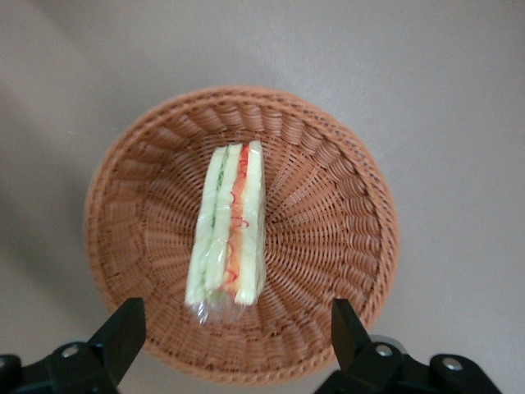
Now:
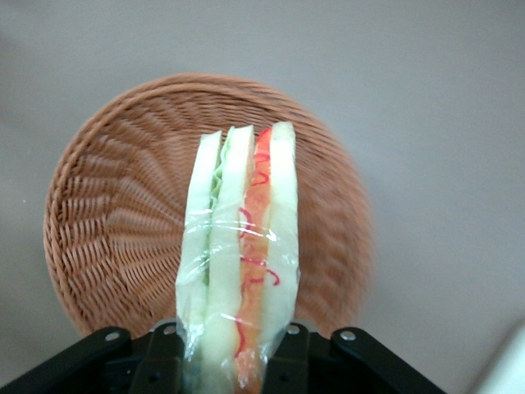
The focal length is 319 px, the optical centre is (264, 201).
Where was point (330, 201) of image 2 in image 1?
[360, 251]
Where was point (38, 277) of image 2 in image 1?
[62, 210]
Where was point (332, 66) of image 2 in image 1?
[409, 130]
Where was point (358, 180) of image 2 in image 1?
[394, 249]
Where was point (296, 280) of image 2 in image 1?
moved
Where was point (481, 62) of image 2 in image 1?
out of view
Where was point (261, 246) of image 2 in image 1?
moved
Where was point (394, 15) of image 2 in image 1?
[482, 108]
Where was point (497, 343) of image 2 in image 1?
out of view
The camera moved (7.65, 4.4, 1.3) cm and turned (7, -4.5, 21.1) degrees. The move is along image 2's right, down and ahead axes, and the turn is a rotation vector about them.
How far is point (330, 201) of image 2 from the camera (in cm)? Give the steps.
Match in image 1: (360, 251)
Lens distortion: small
Without the rotation = (360, 251) rotated by (-7, 4.5, -21.1) degrees = (409, 248)
Disparity in x = 409 - 330 = 79 px
Pixels from centre = 409 - 264 = 145 px
Depth = (focal length * move right - pixels from centre * move ahead) / disparity = (319 * 7.65 - 145 * 1.3) / 79 = (2440.35 - 188.5) / 79 = 2251.85 / 79 = 28.5 cm
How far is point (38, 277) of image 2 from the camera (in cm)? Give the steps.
Match in image 1: (62, 210)
Lens distortion: small
Without the rotation = (62, 210) rotated by (-7, 4.5, -21.1) degrees = (114, 314)
Disparity in x = 114 - 38 = 76 px
Pixels from centre = 114 - 264 = -150 px
Depth = (focal length * move right - pixels from centre * move ahead) / disparity = (319 * 7.65 - (-150) * 1.3) / 76 = (2440.35 - (-195)) / 76 = 2635.35 / 76 = 34.7 cm
